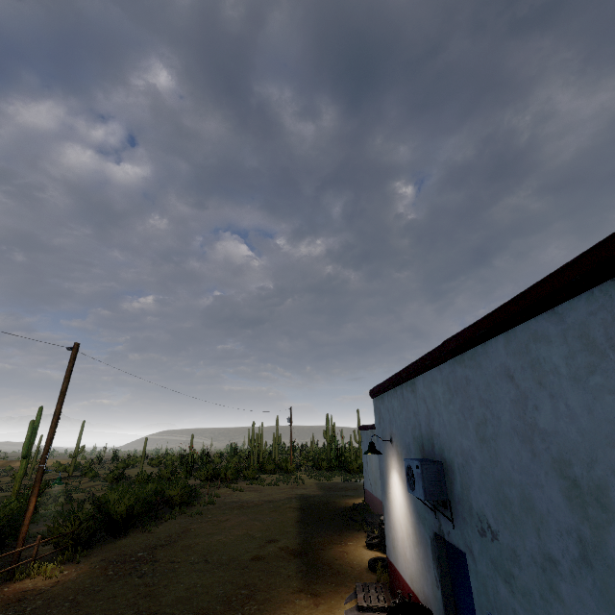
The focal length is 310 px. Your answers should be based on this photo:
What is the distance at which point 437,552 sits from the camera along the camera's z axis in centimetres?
525

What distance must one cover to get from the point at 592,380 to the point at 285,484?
32.5 meters

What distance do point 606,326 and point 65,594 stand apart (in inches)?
514

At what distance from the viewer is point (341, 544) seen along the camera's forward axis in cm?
1153

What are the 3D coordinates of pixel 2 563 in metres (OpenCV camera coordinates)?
(-11.21, 9.41, 11.30)

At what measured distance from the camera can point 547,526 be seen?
2.90m

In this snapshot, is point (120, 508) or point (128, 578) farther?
point (120, 508)

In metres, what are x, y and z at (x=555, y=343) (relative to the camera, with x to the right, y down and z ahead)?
(2.26, 0.33, 2.80)

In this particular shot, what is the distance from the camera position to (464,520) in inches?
171

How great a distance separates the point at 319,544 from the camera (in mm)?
11516

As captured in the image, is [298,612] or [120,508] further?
[120,508]

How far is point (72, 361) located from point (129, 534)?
28.2ft

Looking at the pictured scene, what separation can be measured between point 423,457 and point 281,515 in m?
13.1

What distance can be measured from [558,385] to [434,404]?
2696 mm

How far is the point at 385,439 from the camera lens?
826cm

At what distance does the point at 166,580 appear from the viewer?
8695mm

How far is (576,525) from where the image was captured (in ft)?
8.52

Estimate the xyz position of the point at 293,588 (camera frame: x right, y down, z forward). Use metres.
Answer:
(-0.37, 7.49, 8.20)

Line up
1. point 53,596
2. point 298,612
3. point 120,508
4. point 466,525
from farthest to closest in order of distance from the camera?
point 120,508 > point 53,596 > point 298,612 > point 466,525

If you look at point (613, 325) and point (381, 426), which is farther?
point (381, 426)

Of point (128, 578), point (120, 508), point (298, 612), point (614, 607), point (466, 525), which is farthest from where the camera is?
point (120, 508)

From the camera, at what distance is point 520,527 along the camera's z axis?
325 cm

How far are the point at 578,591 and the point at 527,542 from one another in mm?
585
